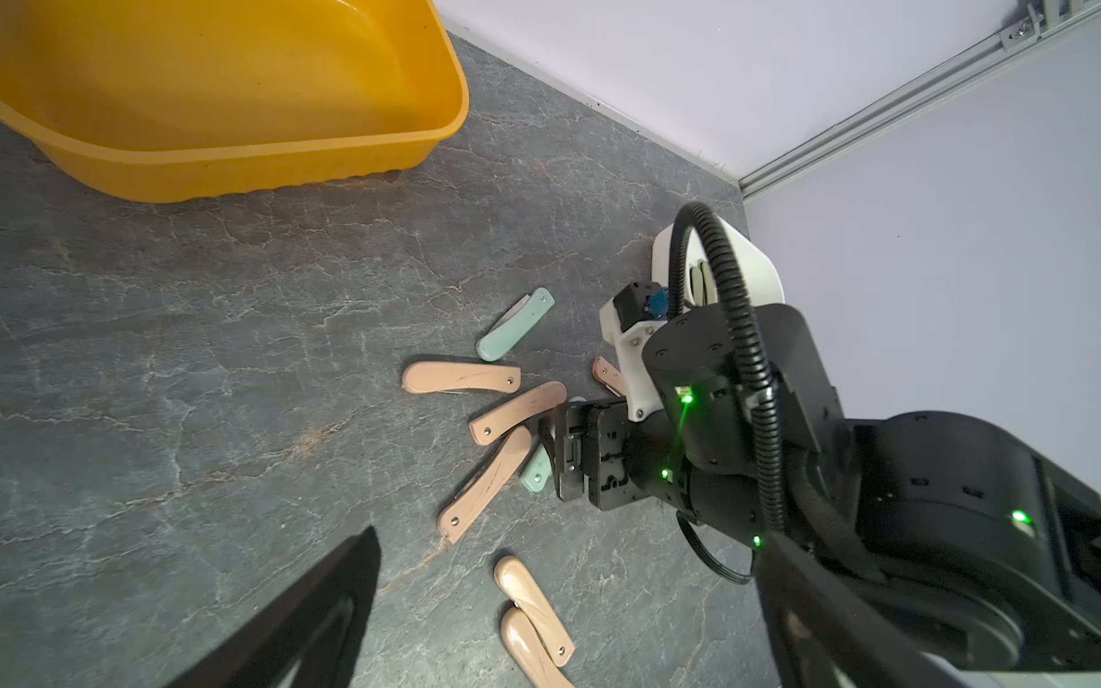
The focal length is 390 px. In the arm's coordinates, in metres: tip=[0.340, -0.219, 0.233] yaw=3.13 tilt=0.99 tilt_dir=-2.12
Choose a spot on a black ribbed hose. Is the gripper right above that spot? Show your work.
Black ribbed hose: at (751, 362)
Where the gripper would land: (355, 510)
Offset right in the picture ≈ 0.068 m
Offset up in the picture ≈ 0.054 m
Picture right, in the arm's axes = (cos(yaw), sin(yaw)) = (cos(3.13), sin(3.13)) = (-1.000, 0.012)
Picture up, in the arm's axes = (-sin(yaw), cos(yaw)) = (-0.012, -1.000)
Move = offset right · picture right + offset up · picture up = 0.068 · (-1.000, 0.012) + 0.054 · (-0.012, -1.000) = (-0.069, -0.053) m
Target = tip + move = (0.340, -0.219) + (-0.069, -0.053) = (0.271, -0.272) m
Length of the move = √((-0.069)² + (-0.053)²) = 0.087 m
Lined up (within 0.02 m)? 0.087 ≥ 0.02, so no
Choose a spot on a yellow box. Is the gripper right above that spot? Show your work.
Yellow box: at (178, 101)
Where the gripper would land: (355, 510)
Offset right in the picture ≈ -0.140 m
Offset up in the picture ≈ 0.228 m
Picture right, in the arm's axes = (cos(yaw), sin(yaw)) = (cos(3.13), sin(3.13)) = (-1.000, 0.012)
Picture up, in the arm's axes = (-sin(yaw), cos(yaw)) = (-0.012, -1.000)
Move = offset right · picture right + offset up · picture up = -0.140 · (-1.000, 0.012) + 0.228 · (-0.012, -1.000) = (0.137, -0.230) m
Target = tip + move = (0.340, -0.219) + (0.137, -0.230) = (0.477, -0.449) m
Length of the move = √(0.137² + (-0.230)²) = 0.268 m
Lined up (within 0.02 m)? 0.268 ≥ 0.02, so no
